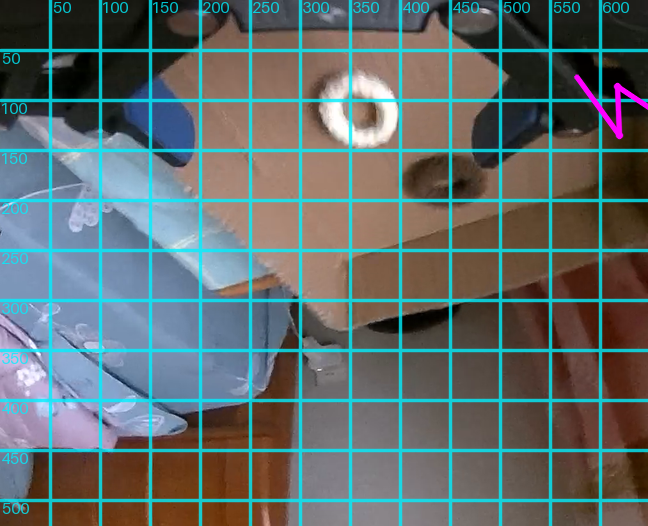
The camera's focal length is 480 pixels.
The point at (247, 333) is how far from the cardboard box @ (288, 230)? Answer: 71.8 cm
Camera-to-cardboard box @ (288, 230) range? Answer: 32.3 cm
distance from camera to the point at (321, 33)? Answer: 22.8 cm
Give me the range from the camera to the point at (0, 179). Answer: 54.8 cm
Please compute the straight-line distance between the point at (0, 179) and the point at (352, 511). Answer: 94.9 cm
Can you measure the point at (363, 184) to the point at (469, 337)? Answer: 82.9 cm
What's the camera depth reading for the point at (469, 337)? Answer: 105.5 cm
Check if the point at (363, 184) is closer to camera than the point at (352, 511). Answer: yes
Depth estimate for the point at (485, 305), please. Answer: 106.9 cm
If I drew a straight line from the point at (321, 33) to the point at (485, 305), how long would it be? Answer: 94.9 cm
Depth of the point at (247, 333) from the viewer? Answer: 100.6 cm
